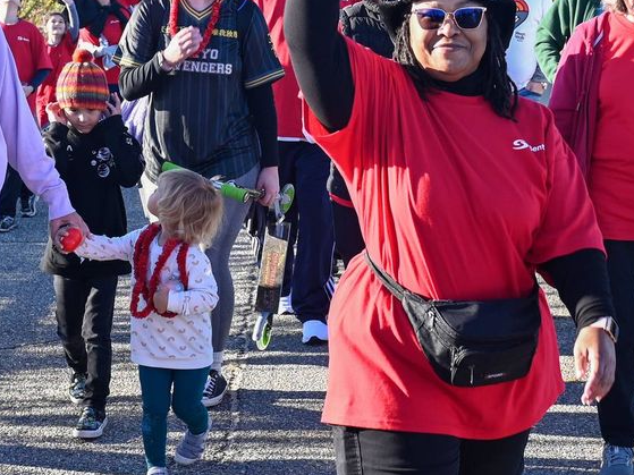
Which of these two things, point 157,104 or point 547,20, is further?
point 547,20

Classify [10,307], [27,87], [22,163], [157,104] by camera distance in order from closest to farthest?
[22,163] → [157,104] → [10,307] → [27,87]

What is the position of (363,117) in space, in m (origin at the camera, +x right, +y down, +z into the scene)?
(0.10, -0.27, 2.83)

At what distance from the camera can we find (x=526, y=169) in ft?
9.66

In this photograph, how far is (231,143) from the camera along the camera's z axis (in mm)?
5406

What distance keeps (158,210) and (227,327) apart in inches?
43.0

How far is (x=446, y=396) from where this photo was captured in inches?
113

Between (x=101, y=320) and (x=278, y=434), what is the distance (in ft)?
2.85

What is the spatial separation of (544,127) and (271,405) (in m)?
2.92

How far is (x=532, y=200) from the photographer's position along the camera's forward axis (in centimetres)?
294

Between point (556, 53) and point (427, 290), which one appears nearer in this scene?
point (427, 290)

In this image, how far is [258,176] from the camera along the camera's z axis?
5583 millimetres

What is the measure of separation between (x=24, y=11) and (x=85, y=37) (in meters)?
9.90

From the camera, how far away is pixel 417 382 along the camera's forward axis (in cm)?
287

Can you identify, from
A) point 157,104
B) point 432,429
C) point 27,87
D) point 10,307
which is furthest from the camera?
point 27,87

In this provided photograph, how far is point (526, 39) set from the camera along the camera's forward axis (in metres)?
7.91

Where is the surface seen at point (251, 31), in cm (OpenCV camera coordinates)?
(-28, -87, 534)

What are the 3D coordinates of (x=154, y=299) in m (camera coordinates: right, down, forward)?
(-0.58, 0.22, 4.55)

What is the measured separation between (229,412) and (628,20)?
2.33 m

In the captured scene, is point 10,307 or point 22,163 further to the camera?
point 10,307

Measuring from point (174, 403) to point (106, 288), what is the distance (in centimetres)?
73

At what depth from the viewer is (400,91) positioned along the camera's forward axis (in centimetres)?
287

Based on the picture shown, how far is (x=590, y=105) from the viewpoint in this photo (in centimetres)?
471
